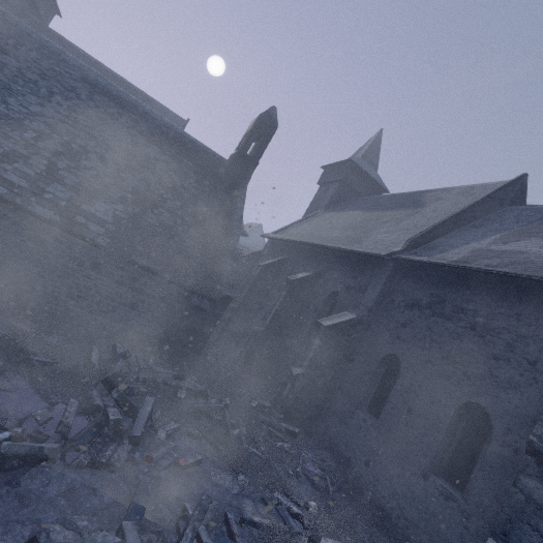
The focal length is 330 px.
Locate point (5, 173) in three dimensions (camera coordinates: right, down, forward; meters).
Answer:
(-7.83, -2.93, 9.94)

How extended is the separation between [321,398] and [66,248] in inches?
376

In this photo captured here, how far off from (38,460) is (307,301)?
1139cm

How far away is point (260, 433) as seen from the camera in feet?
34.1

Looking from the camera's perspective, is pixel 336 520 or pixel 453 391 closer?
pixel 336 520

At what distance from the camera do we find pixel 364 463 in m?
9.51

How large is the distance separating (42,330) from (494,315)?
39.7 ft

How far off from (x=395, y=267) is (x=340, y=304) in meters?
2.65

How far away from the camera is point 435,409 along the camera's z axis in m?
8.46

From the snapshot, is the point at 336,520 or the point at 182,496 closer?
the point at 182,496

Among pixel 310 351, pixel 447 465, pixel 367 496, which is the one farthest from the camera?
pixel 310 351

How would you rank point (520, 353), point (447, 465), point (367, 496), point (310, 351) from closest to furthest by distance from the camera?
point (520, 353)
point (447, 465)
point (367, 496)
point (310, 351)

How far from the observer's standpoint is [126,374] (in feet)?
28.1

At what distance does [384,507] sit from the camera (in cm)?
850

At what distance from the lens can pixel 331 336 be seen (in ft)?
37.3

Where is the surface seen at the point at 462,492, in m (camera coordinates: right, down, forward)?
(4.21, 4.84, 7.36)

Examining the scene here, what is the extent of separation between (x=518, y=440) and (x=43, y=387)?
31.8 feet

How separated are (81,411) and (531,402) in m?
9.26

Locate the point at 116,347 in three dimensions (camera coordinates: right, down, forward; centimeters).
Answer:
(-445, 215, 984)

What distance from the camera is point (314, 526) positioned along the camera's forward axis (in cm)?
725

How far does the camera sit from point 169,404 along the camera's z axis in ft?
29.0

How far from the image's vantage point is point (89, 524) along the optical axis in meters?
4.98
